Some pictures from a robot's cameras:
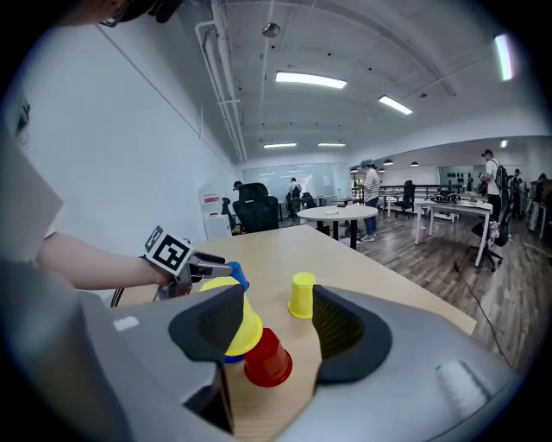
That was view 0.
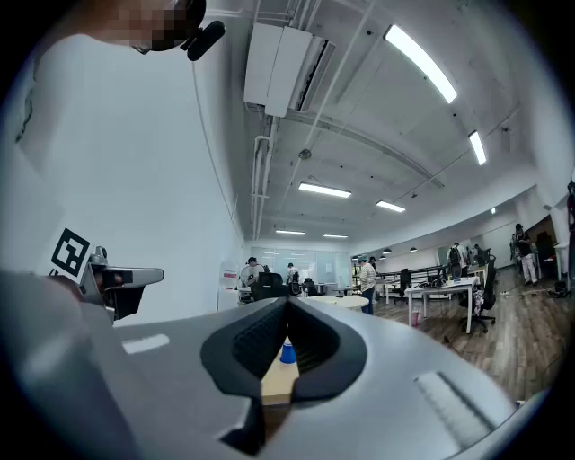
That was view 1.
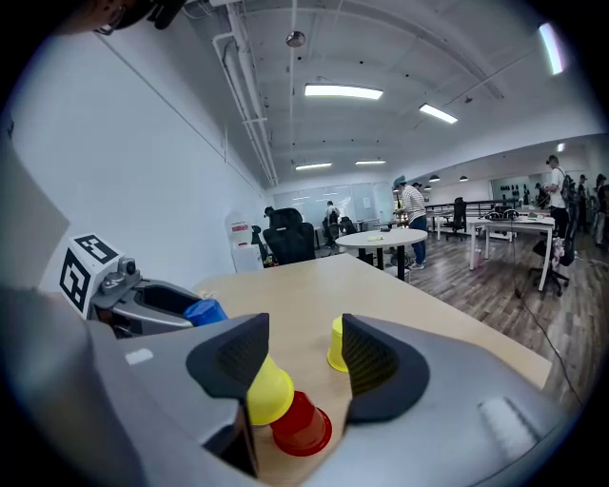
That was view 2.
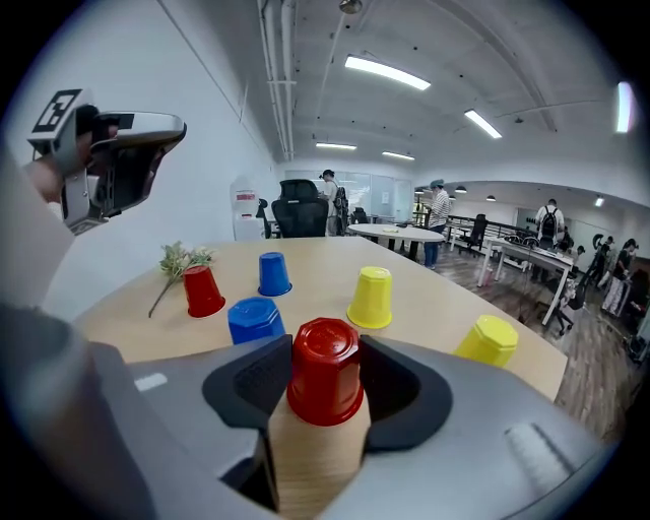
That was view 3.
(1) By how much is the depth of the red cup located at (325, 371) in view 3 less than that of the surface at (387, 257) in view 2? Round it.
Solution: 2.7 m
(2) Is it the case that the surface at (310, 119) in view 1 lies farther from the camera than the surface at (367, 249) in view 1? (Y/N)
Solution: N
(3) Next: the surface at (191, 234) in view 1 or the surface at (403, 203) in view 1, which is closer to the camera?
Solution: the surface at (191, 234) in view 1
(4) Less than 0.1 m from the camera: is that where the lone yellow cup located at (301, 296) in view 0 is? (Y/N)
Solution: N
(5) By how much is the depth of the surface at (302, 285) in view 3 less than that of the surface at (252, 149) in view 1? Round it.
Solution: 2.1 m
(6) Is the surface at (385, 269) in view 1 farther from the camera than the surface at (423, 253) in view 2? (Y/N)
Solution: Y
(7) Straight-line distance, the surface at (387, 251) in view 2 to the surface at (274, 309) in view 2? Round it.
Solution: around 3.4 m
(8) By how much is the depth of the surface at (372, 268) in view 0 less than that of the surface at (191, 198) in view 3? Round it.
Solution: 0.5 m
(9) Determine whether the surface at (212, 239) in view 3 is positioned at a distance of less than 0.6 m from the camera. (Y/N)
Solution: N
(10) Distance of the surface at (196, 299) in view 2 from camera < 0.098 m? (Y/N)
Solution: N
